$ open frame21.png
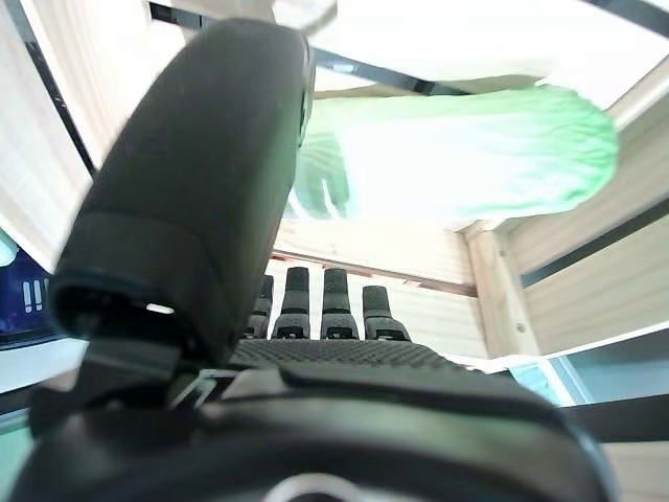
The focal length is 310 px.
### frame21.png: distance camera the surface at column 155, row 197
4.8 cm.

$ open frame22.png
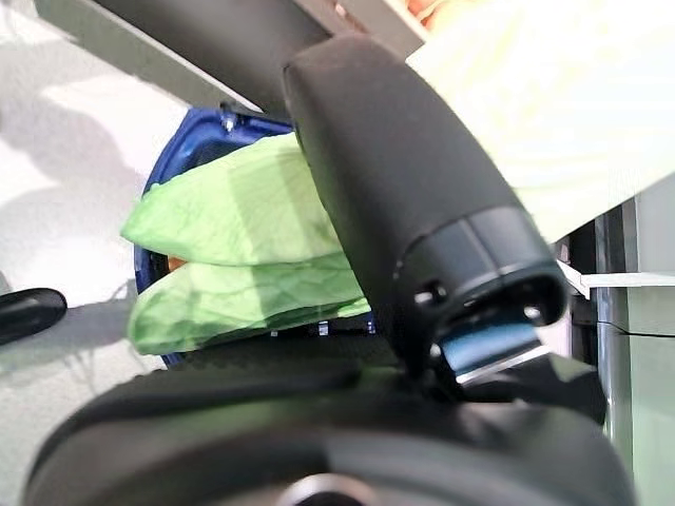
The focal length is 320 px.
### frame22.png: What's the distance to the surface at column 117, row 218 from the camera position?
41.6 cm.

